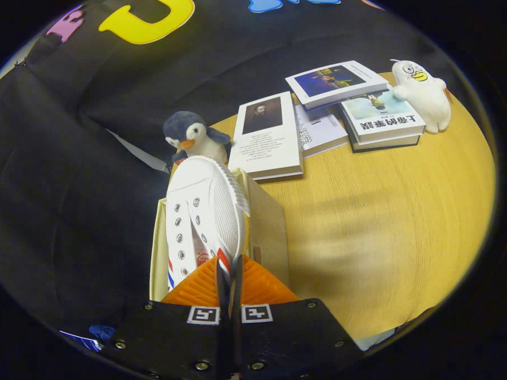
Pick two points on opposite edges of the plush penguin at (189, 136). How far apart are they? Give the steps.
Physical size ≈ 15.9 cm
Edges: (165, 135), (230, 138)
Size in the image = sqrt((230 - 165)^2 + (138 - 135)^2) = 65 px
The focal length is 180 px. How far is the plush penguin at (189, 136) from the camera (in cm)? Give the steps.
Depth = focal length * physical size / size in the image = 180 * 15.9 / 65 = 44.0 cm
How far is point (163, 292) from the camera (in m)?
0.251
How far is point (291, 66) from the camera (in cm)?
49.5
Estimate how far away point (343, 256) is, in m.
0.260
